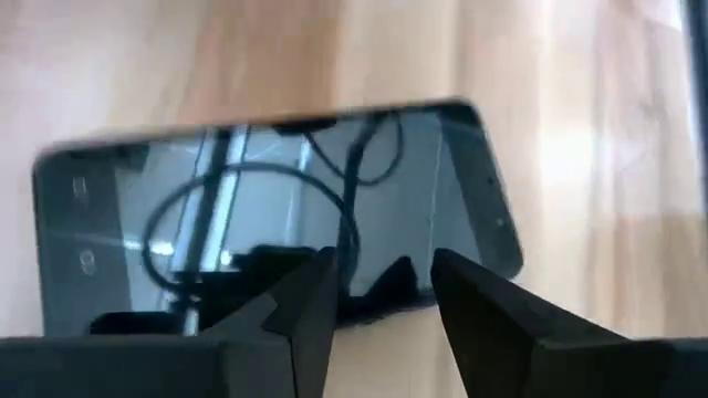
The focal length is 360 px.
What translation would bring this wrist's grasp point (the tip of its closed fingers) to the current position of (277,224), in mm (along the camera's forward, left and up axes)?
(7, 36, 12)

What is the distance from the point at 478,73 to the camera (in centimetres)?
16.0

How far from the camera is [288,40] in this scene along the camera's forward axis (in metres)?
0.142

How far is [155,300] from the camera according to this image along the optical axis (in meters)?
0.106

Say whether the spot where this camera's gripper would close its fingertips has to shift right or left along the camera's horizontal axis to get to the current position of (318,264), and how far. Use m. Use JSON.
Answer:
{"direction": "left", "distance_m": 0.020}

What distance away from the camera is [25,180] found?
4.34 inches

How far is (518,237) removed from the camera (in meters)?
0.146

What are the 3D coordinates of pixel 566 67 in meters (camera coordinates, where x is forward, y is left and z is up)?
(0.174, -0.103, 0.066)

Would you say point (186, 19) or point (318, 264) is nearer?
point (318, 264)

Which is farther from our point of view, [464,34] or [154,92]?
[464,34]

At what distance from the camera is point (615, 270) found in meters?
0.154

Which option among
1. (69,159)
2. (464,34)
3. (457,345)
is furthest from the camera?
(464,34)

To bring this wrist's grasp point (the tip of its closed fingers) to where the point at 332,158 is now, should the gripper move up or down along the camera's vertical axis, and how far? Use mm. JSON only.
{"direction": "up", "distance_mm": 34}

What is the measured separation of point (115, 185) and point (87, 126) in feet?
0.086

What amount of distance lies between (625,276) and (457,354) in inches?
4.48

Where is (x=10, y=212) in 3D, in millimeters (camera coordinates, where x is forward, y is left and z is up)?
(108, 105, -3)

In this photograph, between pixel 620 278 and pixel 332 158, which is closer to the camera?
pixel 332 158

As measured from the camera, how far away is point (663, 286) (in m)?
0.158

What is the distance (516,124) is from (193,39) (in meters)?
0.137

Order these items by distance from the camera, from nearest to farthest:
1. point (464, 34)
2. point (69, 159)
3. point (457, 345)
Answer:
point (457, 345) < point (69, 159) < point (464, 34)

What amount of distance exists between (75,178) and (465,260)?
0.117 metres

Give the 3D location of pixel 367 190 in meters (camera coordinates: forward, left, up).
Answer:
(0.127, -0.004, 0.004)

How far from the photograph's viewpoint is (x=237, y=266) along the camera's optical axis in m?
0.112

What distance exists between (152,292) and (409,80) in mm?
123

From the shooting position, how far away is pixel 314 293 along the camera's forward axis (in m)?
0.074

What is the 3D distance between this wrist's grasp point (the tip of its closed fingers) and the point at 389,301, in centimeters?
1.8

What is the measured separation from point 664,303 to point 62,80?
253 millimetres
